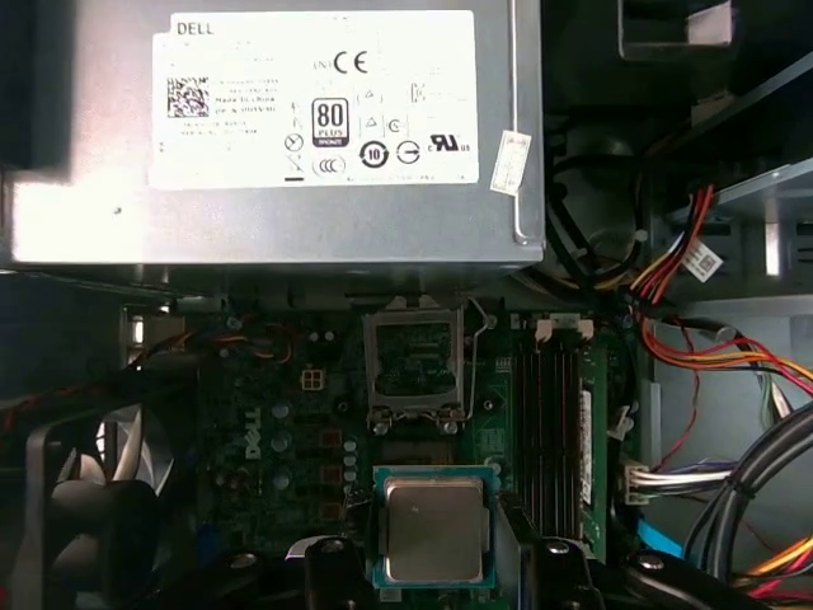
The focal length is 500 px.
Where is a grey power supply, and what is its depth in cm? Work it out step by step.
Position in the image: (281, 126)
Edge pixels: (34, 142), (541, 142)
Size in the image = 541 - 34 = 507 px
True size ≈ 12.2 cm
Depth = focal length × true size / size in the image = 500 × 12.2 / 507 = 12.0 cm
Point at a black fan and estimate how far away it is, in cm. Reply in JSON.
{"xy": [89, 496], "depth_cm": 15.3}
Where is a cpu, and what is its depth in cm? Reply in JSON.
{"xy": [432, 529], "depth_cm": 15.2}
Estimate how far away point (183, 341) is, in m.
0.232
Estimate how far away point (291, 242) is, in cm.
12.0
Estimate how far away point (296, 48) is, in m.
0.121
